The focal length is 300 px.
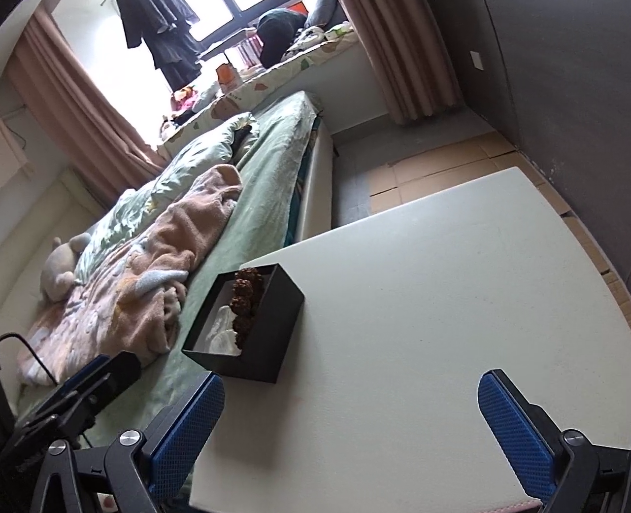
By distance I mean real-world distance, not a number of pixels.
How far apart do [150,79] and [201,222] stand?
2.32 m

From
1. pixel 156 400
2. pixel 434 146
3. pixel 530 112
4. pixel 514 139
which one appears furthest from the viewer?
pixel 434 146

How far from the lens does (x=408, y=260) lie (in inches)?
12.43

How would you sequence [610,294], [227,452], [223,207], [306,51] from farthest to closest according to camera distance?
[306,51]
[223,207]
[227,452]
[610,294]

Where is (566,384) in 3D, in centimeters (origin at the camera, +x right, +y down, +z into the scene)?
(17.8, 8.8, 14.7)

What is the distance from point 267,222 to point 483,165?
3.008 feet

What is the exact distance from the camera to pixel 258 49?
199.4cm

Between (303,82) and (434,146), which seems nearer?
(434,146)

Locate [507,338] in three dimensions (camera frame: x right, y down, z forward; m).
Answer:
(0.152, 0.063, 0.201)

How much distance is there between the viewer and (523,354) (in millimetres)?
184

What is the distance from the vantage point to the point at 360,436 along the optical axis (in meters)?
0.21

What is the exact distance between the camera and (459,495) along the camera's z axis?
0.14 m

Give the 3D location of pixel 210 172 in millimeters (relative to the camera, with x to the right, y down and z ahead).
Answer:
(-287, -229, 768)

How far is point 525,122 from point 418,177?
1.677ft

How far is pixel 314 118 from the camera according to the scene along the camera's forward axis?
1.36m

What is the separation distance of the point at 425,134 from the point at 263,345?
149.7cm

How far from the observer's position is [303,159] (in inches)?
42.95

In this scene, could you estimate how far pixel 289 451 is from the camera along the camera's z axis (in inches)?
8.96

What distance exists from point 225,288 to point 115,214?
1288mm

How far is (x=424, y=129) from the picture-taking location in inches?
58.00

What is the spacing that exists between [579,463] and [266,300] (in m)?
0.28

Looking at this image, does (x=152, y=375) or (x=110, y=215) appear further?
(x=110, y=215)

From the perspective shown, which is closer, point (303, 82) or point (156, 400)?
point (156, 400)
